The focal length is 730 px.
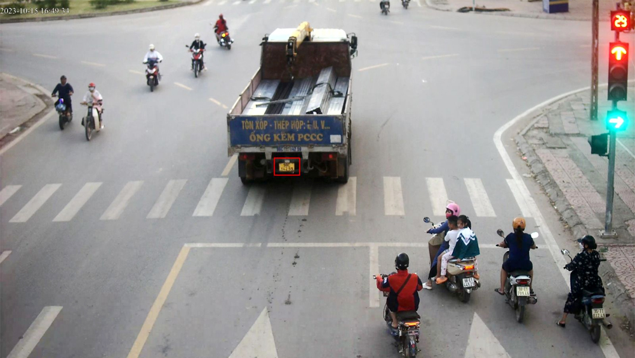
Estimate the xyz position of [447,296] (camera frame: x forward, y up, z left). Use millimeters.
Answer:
(11125, -1801, -1991)

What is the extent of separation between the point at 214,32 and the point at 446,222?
2429 cm

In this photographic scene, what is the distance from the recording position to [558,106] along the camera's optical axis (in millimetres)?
22234

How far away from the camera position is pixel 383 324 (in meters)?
10.3

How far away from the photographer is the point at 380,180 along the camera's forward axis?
1636 cm

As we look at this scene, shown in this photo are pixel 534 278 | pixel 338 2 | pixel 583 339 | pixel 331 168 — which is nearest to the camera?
pixel 583 339

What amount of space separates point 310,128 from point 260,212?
1967 millimetres

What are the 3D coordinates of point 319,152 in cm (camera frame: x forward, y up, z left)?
(1497, 55, -3)

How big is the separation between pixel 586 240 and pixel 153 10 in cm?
3804

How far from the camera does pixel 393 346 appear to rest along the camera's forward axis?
384 inches

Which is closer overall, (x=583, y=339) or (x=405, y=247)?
(x=583, y=339)

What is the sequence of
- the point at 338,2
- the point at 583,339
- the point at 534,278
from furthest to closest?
the point at 338,2
the point at 534,278
the point at 583,339

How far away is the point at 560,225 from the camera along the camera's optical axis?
13.8 m

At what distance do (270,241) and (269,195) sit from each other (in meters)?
2.46

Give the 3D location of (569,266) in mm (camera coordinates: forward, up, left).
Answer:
(9883, -1193, -3437)

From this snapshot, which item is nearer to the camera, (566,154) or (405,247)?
(405,247)

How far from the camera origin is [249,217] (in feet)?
47.4

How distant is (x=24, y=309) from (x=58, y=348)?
1.50 metres

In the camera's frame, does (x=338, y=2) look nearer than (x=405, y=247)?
No

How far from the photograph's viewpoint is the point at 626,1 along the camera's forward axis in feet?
65.4

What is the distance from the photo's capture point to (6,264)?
1272cm

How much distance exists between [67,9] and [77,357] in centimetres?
3749

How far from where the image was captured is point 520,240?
1030 cm
